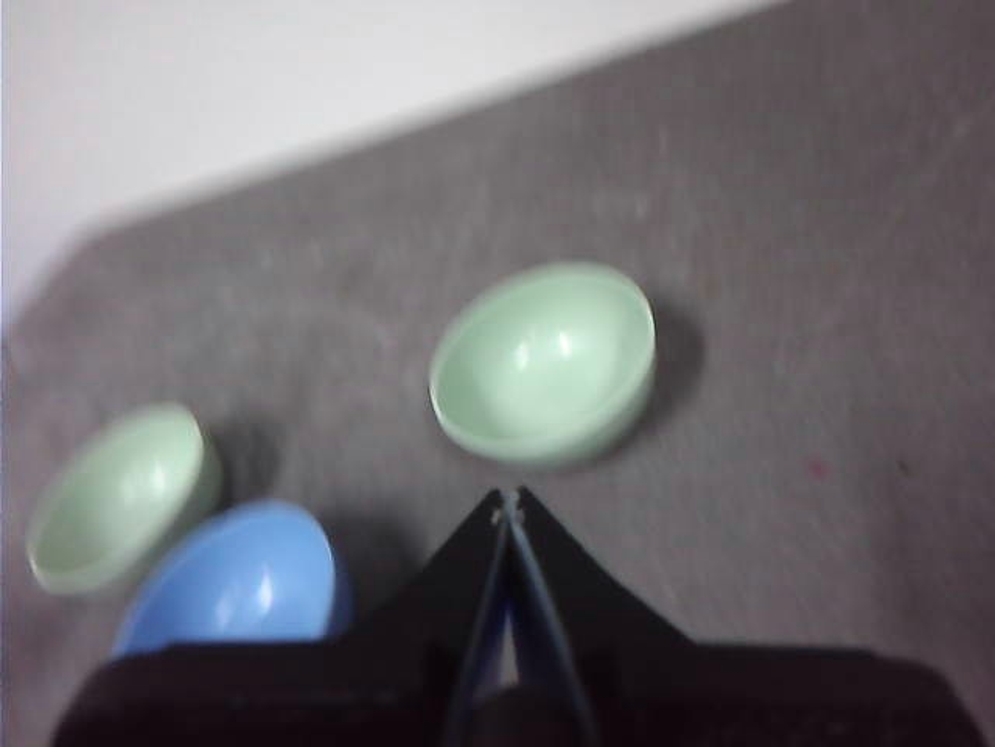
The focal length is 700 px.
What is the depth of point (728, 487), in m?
0.358
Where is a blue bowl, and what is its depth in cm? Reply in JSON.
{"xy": [237, 582], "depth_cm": 42.4}
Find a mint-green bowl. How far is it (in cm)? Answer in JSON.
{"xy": [122, 494], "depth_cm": 52.8}
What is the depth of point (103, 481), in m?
0.525
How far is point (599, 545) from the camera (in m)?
0.366
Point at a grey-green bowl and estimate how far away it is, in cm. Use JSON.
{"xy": [541, 363], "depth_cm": 43.9}
